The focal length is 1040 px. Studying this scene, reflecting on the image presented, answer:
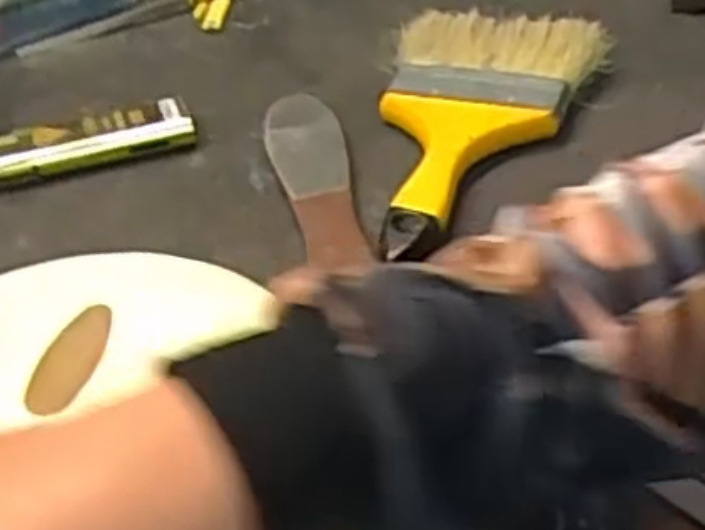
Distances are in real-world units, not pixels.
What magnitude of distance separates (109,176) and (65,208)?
0.029 metres

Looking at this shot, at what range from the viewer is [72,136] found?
1.871ft

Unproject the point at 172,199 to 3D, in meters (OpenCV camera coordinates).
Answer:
(-0.092, -0.033, 0.541)

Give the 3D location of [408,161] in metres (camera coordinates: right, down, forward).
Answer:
(0.030, -0.054, 0.547)

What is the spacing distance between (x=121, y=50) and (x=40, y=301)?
11.13 inches

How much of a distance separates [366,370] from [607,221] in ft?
0.323

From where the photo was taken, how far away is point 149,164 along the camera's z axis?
56.6 cm

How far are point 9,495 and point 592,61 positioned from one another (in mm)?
436

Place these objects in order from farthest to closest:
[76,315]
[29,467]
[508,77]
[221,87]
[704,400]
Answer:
[221,87] > [508,77] > [76,315] > [704,400] > [29,467]

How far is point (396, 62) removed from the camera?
60.8 cm

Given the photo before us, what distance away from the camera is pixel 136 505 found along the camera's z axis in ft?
0.805

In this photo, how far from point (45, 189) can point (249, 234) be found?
122 mm

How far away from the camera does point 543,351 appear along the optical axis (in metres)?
0.292

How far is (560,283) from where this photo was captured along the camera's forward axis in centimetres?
29.4

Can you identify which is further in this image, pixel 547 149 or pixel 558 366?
pixel 547 149

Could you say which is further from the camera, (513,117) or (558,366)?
(513,117)

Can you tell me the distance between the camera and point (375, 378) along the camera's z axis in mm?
265

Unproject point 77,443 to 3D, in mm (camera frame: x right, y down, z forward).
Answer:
(-70, 46, 269)

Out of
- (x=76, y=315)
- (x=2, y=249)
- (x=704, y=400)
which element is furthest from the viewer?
(x=2, y=249)

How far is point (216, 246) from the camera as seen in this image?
512 millimetres

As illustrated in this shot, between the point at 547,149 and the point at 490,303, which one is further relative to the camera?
the point at 547,149

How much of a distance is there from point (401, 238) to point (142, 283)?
11.8cm

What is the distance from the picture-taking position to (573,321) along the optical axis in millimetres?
291
